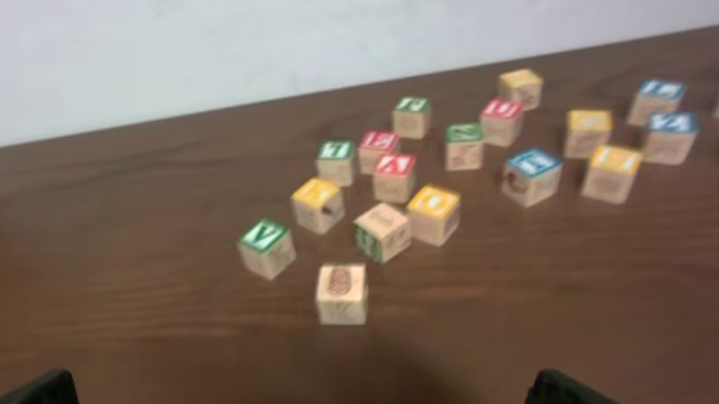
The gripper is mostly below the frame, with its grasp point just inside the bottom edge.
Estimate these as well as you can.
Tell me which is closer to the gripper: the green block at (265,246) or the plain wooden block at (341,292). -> the plain wooden block
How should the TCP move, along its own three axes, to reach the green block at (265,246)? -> left 2.5 cm, down 9.1 cm, forward 23.8 cm
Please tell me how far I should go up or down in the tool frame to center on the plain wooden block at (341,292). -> down 9.7 cm
